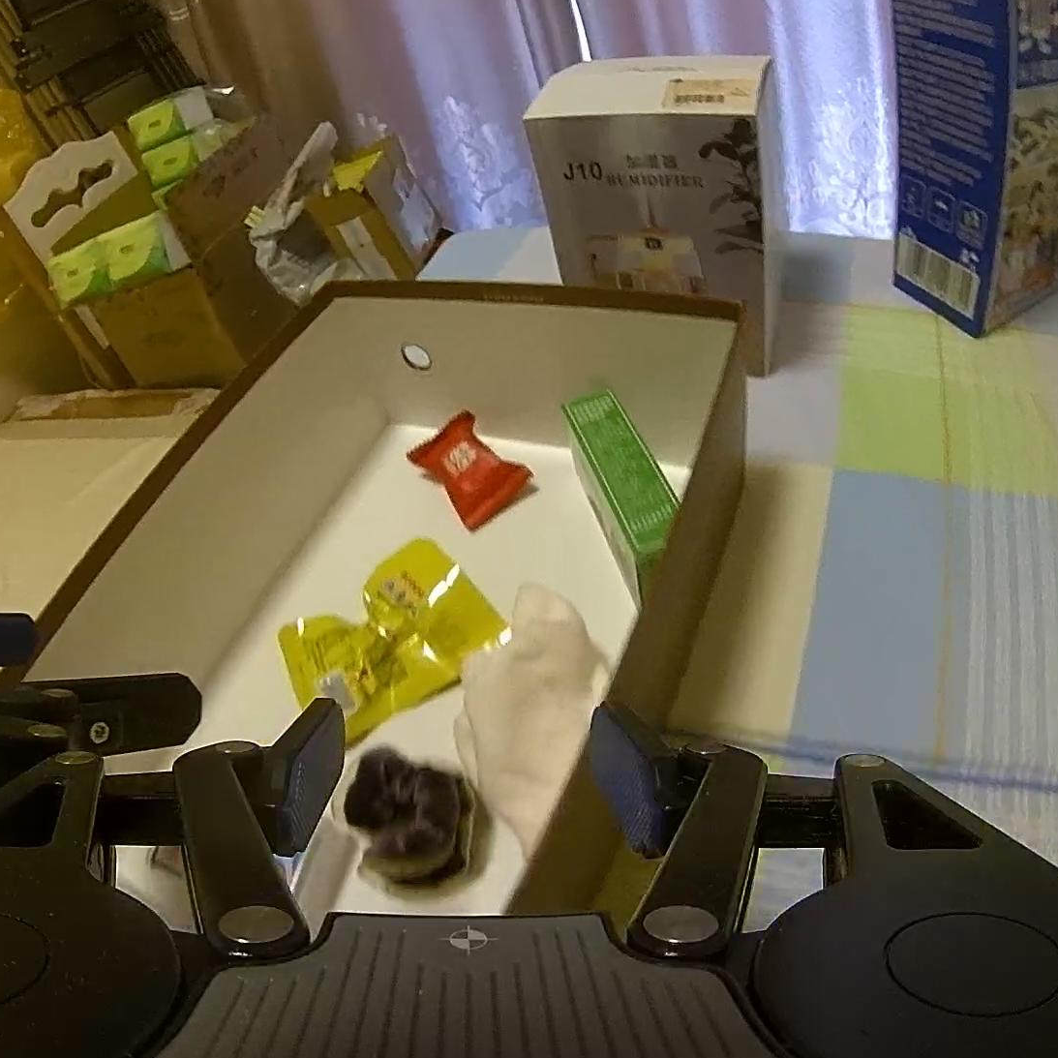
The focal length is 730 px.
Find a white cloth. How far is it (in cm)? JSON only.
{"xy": [529, 691], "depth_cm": 28.2}
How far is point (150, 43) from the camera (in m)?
1.386
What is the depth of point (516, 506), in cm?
41.1
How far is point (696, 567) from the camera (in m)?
0.288
